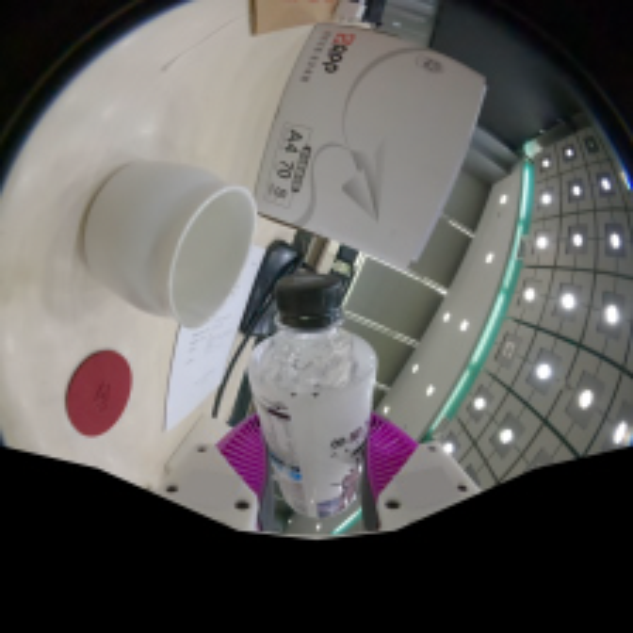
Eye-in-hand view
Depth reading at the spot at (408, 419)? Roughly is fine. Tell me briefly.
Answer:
400 cm.
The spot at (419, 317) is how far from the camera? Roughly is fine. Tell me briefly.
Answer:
It's about 507 cm away.
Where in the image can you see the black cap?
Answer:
(309, 289)
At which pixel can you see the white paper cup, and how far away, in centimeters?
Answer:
(165, 235), 8 cm
